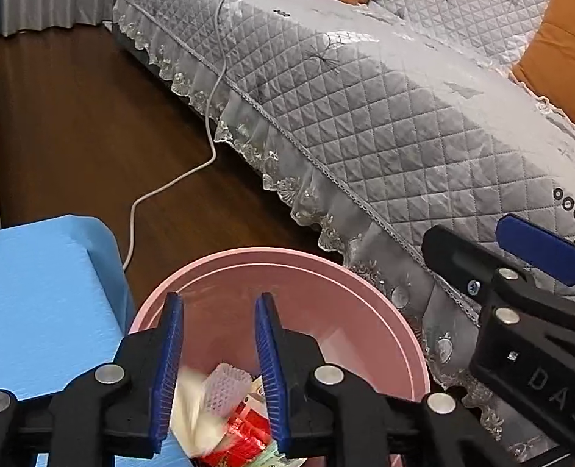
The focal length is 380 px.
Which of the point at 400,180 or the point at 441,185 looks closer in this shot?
the point at 441,185

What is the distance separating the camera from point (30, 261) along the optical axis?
0.226 meters

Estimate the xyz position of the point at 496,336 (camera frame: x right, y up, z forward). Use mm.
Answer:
(54, -27, 83)

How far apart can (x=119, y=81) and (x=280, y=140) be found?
2.677 feet

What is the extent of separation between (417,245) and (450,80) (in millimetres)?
260

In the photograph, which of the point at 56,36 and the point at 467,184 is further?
the point at 56,36

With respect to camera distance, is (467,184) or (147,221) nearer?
(467,184)

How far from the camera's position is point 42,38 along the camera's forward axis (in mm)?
1390

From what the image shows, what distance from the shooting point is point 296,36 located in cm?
59.2

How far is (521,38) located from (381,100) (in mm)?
706

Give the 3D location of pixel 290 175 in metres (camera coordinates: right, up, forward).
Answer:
(0.007, 0.109, 0.711)

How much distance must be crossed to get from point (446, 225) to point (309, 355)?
44.9cm

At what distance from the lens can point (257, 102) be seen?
72.5 centimetres

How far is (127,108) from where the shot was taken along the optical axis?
3.385 ft

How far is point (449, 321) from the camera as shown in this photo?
1.695 ft

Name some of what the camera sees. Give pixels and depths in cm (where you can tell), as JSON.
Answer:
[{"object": "grey quilted sofa", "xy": [404, 105], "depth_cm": 48.8}, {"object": "yellow paper", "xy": [188, 413], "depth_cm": 35.0}, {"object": "pink bin", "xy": [367, 319], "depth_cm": 35.4}, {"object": "white cable", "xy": [197, 169]}]

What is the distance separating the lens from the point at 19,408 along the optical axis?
6.1 cm

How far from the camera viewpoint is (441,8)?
949mm
